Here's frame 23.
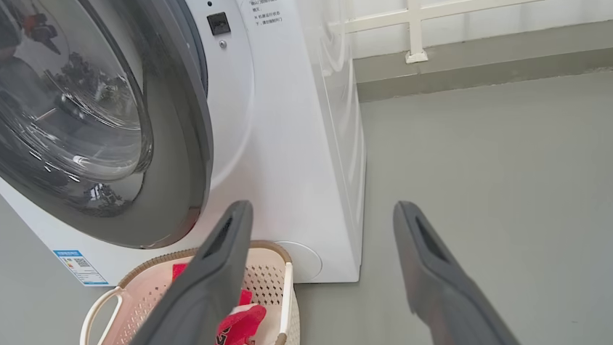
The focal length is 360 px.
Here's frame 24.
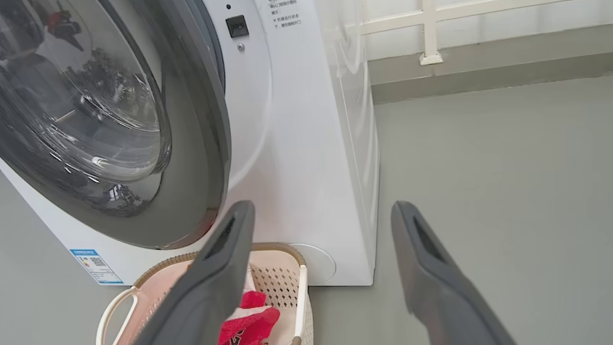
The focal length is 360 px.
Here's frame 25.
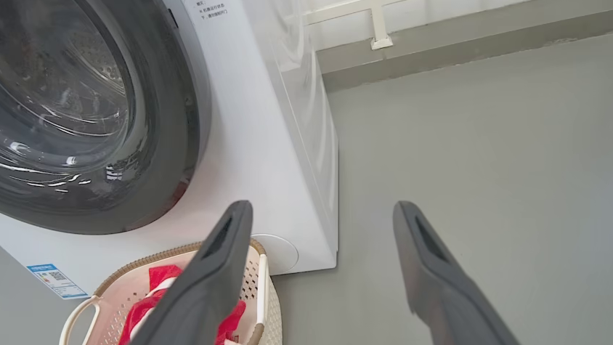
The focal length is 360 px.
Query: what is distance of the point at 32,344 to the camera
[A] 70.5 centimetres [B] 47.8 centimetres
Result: [A] 70.5 centimetres
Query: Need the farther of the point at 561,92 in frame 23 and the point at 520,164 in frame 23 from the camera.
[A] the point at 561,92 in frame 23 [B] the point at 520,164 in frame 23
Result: [A] the point at 561,92 in frame 23
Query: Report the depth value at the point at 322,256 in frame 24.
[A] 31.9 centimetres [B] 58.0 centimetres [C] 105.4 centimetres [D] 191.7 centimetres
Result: [B] 58.0 centimetres
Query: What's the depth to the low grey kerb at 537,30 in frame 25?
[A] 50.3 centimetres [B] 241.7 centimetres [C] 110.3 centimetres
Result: [C] 110.3 centimetres
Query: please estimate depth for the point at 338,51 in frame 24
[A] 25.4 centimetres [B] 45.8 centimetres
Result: [B] 45.8 centimetres
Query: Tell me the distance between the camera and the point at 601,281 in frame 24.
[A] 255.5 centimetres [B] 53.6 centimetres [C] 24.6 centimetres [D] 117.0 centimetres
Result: [B] 53.6 centimetres
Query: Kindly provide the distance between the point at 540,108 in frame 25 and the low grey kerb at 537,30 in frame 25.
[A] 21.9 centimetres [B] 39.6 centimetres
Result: [B] 39.6 centimetres
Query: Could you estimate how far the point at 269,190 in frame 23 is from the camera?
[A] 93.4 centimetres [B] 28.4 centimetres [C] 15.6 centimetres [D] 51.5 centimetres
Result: [D] 51.5 centimetres
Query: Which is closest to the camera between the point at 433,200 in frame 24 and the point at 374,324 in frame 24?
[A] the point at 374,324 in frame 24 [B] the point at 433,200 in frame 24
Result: [A] the point at 374,324 in frame 24
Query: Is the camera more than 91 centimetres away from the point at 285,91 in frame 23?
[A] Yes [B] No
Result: [B] No
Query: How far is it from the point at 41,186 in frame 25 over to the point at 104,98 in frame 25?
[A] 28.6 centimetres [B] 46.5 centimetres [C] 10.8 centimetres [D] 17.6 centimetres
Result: [D] 17.6 centimetres
